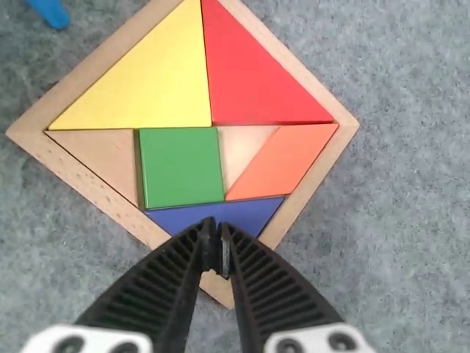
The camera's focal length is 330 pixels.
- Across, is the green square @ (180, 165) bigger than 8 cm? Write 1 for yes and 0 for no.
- 0
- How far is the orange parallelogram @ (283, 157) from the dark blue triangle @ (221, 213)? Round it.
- The distance of the orange parallelogram @ (283, 157) from the dark blue triangle @ (221, 213) is about 4 cm.
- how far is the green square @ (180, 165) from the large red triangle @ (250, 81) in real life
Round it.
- A string stretched from the large red triangle @ (250, 81) to the green square @ (180, 165) would measure 6 cm.
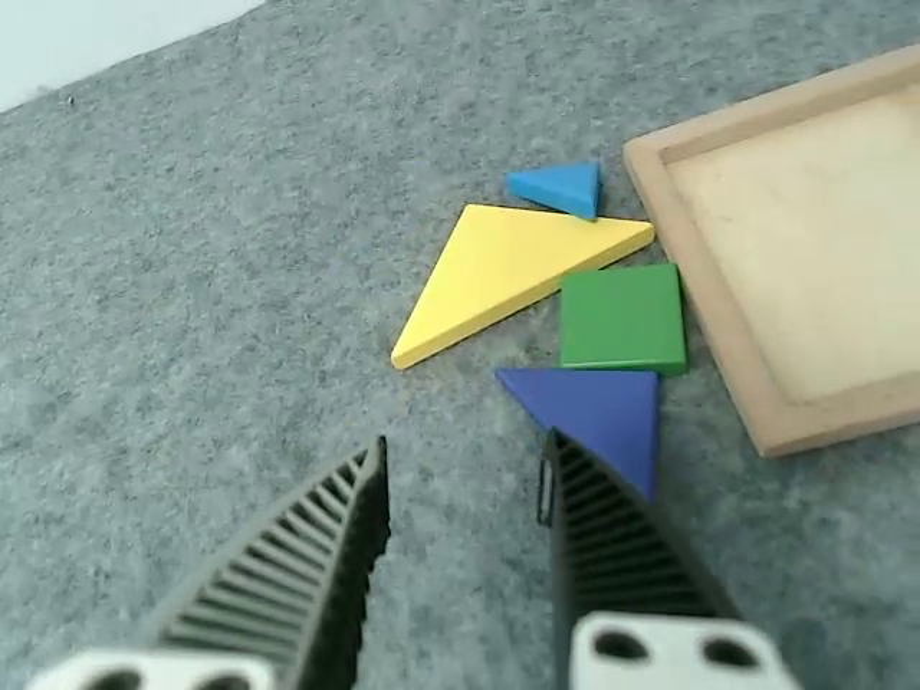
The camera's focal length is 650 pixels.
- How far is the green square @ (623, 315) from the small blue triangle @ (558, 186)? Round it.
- The distance of the green square @ (623, 315) from the small blue triangle @ (558, 186) is about 5 cm.
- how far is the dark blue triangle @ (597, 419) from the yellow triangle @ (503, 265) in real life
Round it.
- A string stretched from the yellow triangle @ (503, 265) to the dark blue triangle @ (597, 419) would measure 6 cm.
